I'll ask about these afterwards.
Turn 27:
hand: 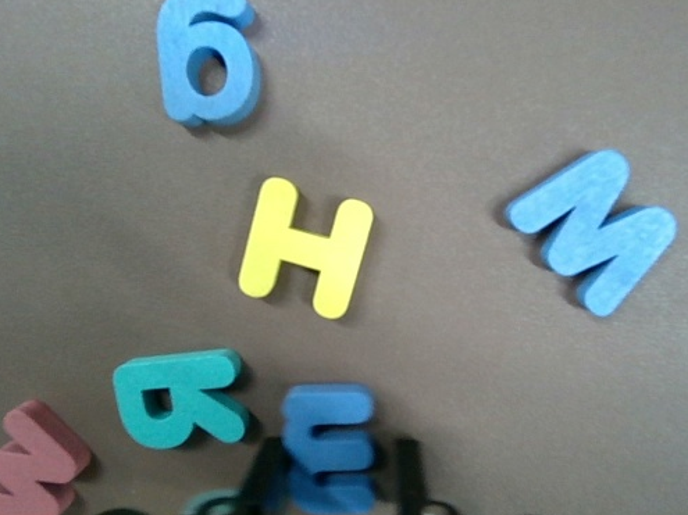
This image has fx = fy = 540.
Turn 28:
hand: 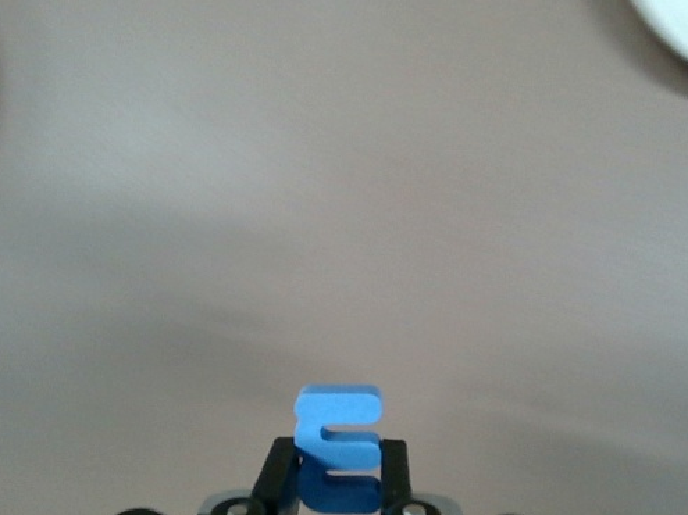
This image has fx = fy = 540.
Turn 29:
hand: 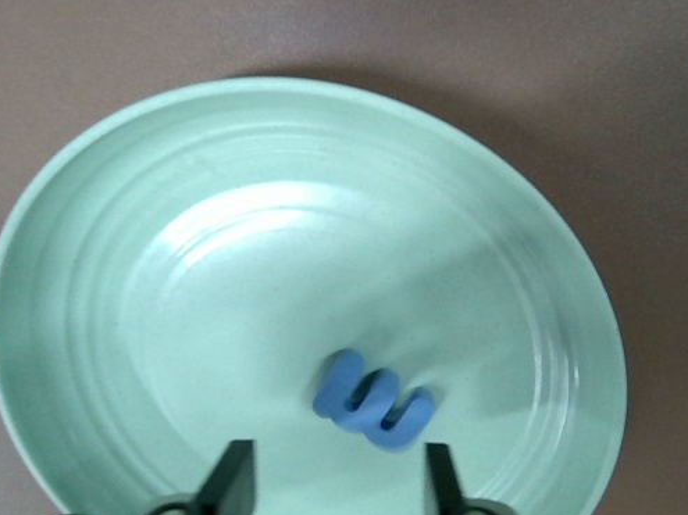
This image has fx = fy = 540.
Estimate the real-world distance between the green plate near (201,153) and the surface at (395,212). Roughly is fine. 2 inches
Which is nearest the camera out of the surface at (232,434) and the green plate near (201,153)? the green plate near (201,153)
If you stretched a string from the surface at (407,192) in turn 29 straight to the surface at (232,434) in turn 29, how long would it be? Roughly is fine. 4 inches
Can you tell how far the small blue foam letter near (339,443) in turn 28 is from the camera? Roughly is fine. 6 inches
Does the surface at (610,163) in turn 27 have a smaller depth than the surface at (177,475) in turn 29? yes
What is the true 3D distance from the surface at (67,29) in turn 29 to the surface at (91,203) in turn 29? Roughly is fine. 2 inches
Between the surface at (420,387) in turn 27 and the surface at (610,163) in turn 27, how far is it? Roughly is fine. 3 inches
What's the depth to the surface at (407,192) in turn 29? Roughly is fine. 6 inches
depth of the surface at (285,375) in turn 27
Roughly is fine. 6 inches
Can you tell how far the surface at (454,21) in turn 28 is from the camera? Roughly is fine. 11 inches
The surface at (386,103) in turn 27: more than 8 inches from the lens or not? no
